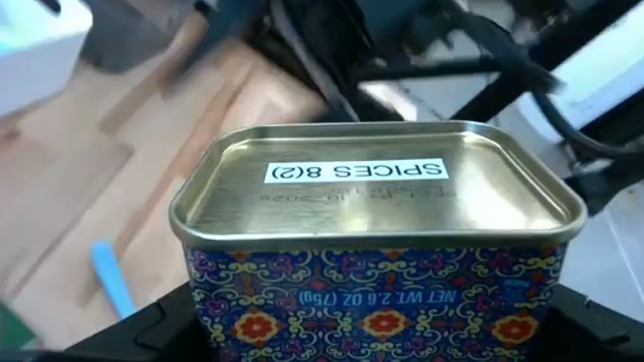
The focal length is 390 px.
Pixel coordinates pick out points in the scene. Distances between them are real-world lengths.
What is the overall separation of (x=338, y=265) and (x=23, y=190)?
344 millimetres

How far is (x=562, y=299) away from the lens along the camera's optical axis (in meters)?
0.073

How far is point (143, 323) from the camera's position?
0.065 meters

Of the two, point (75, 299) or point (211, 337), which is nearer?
point (211, 337)

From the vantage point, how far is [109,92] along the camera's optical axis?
40.8cm

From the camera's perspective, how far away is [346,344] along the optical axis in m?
0.066

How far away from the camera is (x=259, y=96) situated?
54.4 centimetres

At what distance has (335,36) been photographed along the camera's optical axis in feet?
0.717

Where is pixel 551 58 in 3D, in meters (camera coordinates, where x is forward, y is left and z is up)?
(0.523, -0.304, 0.162)

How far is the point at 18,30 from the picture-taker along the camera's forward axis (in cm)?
37.3

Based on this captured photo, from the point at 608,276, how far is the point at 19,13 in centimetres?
334.3

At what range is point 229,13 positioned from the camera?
20.9 cm

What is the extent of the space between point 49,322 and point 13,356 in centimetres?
29.5

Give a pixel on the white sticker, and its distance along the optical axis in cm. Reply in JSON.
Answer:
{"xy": [357, 172], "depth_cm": 7.4}

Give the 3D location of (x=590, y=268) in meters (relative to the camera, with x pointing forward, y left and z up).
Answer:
(2.610, -1.815, -0.591)

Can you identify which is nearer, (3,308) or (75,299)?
(3,308)

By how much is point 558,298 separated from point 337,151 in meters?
0.051

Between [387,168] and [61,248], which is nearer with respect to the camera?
[387,168]
